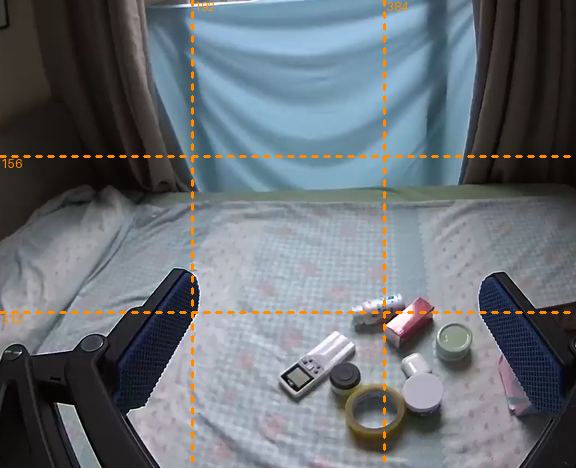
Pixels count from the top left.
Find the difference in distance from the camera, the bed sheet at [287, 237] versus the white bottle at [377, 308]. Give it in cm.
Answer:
28.1cm
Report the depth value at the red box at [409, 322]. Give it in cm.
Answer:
60.5cm
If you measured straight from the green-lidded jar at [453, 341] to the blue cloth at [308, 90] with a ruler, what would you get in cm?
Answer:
93.5cm
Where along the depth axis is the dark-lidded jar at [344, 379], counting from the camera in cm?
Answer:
53.6cm
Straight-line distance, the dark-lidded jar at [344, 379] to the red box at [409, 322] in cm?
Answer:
17.1cm
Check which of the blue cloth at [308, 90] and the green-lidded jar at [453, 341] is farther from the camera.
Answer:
the blue cloth
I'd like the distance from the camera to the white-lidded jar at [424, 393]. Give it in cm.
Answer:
47.7cm
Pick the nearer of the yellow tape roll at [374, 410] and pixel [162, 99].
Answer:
the yellow tape roll at [374, 410]
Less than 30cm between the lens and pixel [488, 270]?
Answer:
no
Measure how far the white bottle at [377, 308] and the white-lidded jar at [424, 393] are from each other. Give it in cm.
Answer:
20.8cm
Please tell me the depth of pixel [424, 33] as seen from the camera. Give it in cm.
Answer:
88.2cm
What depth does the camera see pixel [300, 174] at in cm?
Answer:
131.8cm
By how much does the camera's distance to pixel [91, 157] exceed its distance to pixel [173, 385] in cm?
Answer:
63.2cm
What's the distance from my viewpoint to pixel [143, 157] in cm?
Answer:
117.4cm
